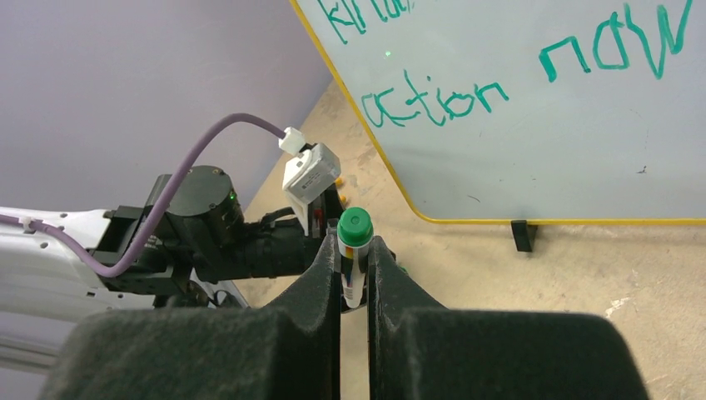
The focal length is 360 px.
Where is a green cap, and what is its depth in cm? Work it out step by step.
Location: (354, 229)
Endpoints: (355, 207), (355, 246)
Size in pixels = 246 - 207 = 39 px
Actual size ~ 1.2 cm
Distance = focal length * actual size / size in pixels = 360 * 1.2 / 39 = 11.1 cm
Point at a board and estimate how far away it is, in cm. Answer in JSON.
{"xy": [528, 102], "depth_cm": 25.0}
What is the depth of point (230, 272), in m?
0.341
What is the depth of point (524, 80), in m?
0.241
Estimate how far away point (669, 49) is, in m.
0.190
